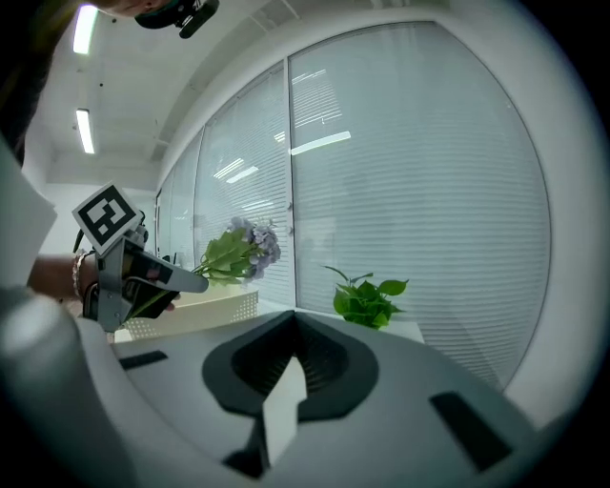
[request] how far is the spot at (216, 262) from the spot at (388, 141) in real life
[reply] About 62.6 centimeters
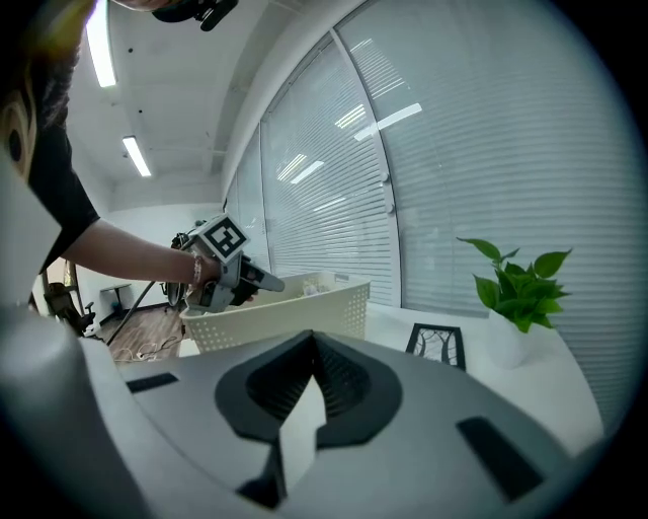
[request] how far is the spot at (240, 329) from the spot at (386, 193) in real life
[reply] About 54.6 centimeters
